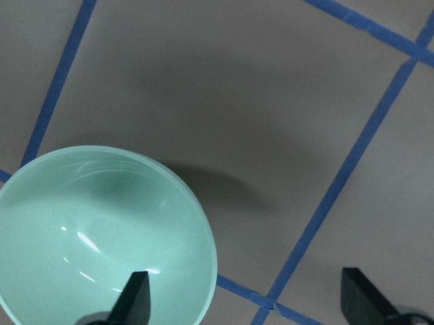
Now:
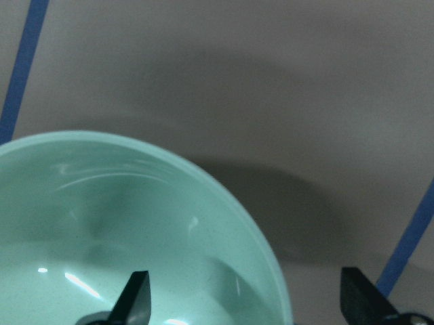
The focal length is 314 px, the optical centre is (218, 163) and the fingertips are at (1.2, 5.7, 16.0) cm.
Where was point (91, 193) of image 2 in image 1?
[96, 182]
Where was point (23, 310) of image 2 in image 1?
[46, 257]
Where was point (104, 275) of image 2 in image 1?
[103, 238]
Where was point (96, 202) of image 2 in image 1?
[100, 188]
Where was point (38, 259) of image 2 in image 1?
[58, 224]
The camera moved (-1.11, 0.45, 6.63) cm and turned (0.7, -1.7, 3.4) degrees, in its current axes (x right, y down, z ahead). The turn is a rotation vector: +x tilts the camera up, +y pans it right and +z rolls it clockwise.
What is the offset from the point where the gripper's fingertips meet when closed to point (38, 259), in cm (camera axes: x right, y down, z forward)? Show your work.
In image 1: (58, 224)
Lens distortion: small
Corrected for the turn = (58, 224) rotated by (-0.7, 1.7, -3.4) degrees = (73, 236)
Parallax in x = 73 − 38 = 35 px
Pixels from centre = 73 − 218 = -145 px
Depth = (focal length × move right − pixels from centre × move ahead) / parallax = (314 × (-1.11) − (-145) × 6.63) / 35 = (-348.54 − (-961.35)) / 35 = 612.81 / 35 = 17.5 cm
Right of the camera = (x − centre x) × depth / focal length = (38 − 218) × 17.5 / 314 = -10.0 cm
Down from the camera = (y − centre y) × depth / focal length = (259 − 163) × 17.5 / 314 = 5.4 cm
From the fingertips = (right, down, depth) − fingertips = (-10.0, 5.4, 17.5) − (1.2, 5.7, 16.0) = (-11.2, -0.3, 1.5) cm
If I closed now, would that point be between the fingertips? no
